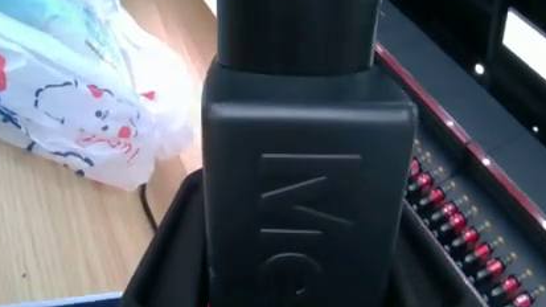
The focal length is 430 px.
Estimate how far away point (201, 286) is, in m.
0.085
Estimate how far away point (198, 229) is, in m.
0.098
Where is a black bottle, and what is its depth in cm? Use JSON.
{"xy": [308, 111], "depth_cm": 6.7}
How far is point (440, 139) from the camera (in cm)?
213.1
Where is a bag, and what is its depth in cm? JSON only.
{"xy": [78, 95], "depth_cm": 25.6}
